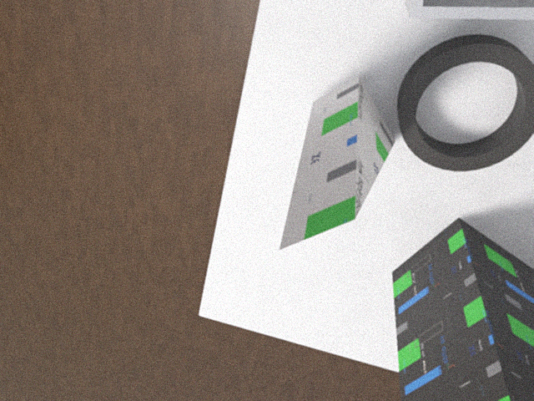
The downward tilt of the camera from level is 54 deg.
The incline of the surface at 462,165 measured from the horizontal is 0 deg.
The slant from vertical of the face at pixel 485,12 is 88 deg.
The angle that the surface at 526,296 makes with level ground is 90 deg.
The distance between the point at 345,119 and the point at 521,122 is 138 millimeters.
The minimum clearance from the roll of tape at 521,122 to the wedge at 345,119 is 10 millimeters.
